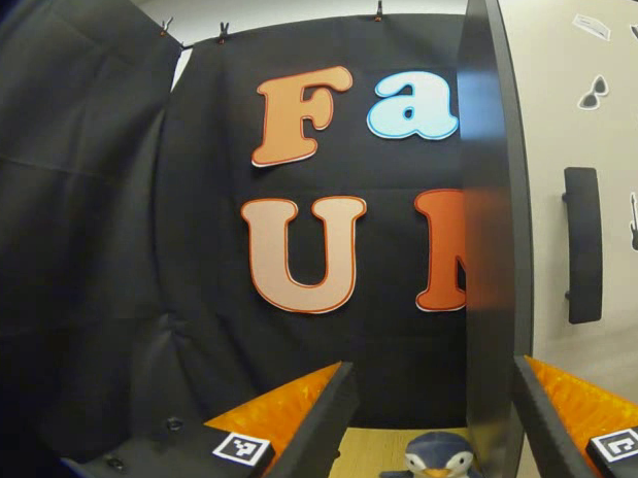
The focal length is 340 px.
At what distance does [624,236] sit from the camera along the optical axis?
7.59 inches

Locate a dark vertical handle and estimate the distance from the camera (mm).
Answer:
(584,244), 184 mm

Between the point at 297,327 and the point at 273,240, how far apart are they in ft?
0.765

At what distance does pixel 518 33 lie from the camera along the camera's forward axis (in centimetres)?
23.0

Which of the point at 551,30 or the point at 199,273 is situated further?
the point at 199,273

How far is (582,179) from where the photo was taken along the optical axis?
18.5cm

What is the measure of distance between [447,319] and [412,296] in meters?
0.096

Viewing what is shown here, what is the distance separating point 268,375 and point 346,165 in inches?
24.91

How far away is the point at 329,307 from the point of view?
0.730 metres

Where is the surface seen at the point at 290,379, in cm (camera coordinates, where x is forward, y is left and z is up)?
(78.1, 10.0, -40.3)

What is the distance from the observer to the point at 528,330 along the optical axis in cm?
22.6

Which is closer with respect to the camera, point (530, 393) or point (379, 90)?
point (530, 393)

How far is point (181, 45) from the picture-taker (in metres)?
0.938

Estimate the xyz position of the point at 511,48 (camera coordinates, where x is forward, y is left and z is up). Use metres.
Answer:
(0.233, -0.174, 0.217)

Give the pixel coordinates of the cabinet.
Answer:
[488,252]

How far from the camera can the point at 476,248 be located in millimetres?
422

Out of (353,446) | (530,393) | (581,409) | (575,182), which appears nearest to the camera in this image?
(581,409)

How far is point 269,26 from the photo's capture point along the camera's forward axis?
87.1cm

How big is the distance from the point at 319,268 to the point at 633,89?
684 mm
